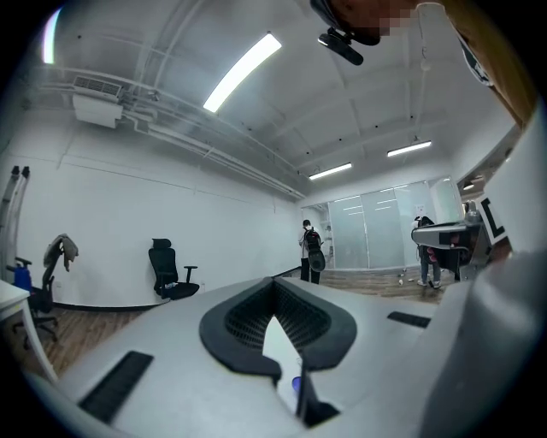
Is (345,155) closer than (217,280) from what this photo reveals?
No

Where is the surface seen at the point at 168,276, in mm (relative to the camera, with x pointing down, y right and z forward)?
(879, -1477, 1467)

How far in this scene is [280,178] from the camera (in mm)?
4065

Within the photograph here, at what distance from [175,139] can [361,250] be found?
505.4 cm

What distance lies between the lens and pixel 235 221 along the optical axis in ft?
9.194

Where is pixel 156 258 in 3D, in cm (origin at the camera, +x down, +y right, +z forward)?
(59.1, -157.2, 137.8)

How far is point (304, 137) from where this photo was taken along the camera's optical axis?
2975mm

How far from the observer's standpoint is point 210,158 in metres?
2.178

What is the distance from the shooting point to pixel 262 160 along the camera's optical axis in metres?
3.528

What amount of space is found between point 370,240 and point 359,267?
85.4 cm

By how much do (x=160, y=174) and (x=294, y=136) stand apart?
3.045m

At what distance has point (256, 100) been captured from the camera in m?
1.956

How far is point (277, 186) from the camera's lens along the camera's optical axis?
12.092 feet

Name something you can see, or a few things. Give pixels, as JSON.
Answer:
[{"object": "black office chair", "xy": [166, 269]}, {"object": "standing person", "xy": [311, 249]}]

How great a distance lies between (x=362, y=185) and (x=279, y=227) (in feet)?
9.617

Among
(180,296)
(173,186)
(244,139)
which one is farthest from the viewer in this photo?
(244,139)

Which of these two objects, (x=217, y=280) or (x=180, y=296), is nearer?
(x=180, y=296)

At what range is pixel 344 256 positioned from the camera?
141.43 inches
